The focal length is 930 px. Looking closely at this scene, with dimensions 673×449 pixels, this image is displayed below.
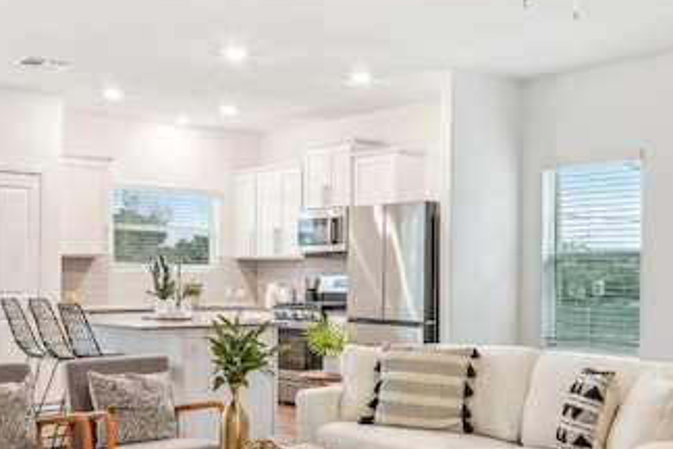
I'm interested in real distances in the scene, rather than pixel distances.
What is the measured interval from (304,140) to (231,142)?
908 mm

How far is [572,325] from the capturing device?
276 inches

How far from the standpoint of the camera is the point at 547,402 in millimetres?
4210

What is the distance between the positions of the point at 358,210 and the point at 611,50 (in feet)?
8.26

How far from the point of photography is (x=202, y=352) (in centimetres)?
597

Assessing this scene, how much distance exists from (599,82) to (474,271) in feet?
5.47

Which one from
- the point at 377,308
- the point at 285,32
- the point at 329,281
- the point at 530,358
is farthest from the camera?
the point at 329,281

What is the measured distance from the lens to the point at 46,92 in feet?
26.5

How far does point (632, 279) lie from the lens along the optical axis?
658 centimetres

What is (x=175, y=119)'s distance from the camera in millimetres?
9319

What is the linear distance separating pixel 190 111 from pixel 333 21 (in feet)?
11.1

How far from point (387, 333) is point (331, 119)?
272 cm

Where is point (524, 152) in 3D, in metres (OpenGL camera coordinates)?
(1.49, 0.57, -7.30)

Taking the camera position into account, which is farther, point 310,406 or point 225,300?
point 225,300

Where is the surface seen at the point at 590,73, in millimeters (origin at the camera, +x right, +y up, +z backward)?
(1887, 1113, -6842)

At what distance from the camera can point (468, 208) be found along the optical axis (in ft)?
22.9

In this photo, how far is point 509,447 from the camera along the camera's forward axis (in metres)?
4.17

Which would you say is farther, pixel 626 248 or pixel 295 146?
pixel 295 146

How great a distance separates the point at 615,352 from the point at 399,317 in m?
1.65

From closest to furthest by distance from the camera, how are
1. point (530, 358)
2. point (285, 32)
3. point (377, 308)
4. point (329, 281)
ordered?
point (530, 358)
point (285, 32)
point (377, 308)
point (329, 281)

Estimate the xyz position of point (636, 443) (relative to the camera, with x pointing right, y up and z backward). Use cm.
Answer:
(118, -86, -354)

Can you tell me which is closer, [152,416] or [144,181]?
[152,416]

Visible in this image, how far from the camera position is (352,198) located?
835 cm
